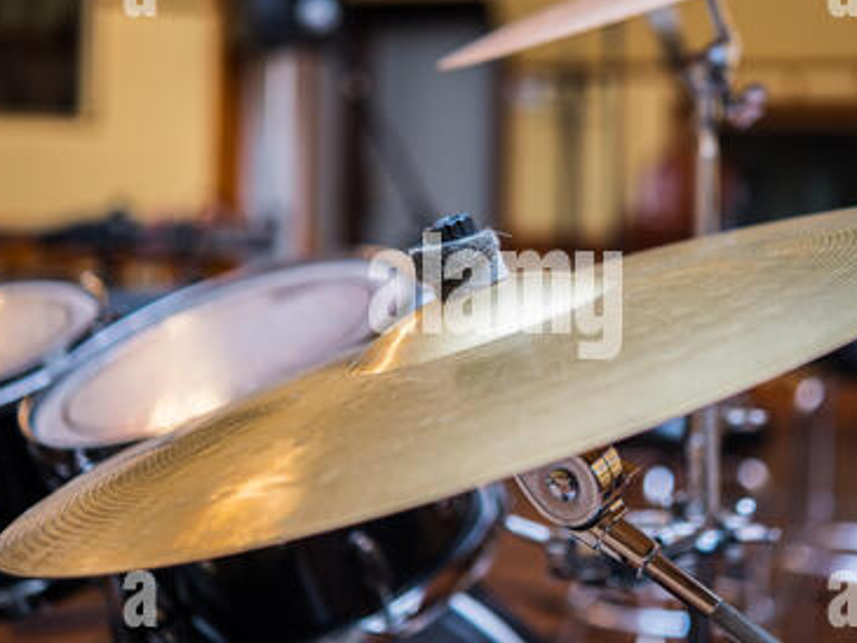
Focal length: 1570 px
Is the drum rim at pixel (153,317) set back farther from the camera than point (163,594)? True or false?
True.
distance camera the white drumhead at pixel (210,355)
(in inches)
44.8 in.
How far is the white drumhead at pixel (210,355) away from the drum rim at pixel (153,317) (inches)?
2.3 in.
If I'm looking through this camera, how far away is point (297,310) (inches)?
47.3 in.
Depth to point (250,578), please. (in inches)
39.3 in.
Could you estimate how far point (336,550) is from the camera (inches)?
39.8 in.
